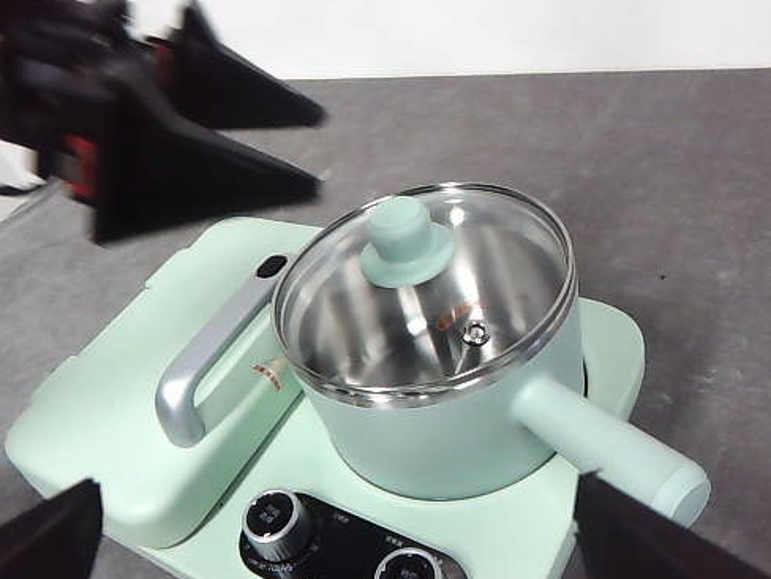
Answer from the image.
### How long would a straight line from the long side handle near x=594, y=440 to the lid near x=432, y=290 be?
approximately 10.4 centimetres

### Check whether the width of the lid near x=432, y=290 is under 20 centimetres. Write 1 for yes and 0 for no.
1

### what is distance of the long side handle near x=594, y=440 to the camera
approximately 29.9 centimetres

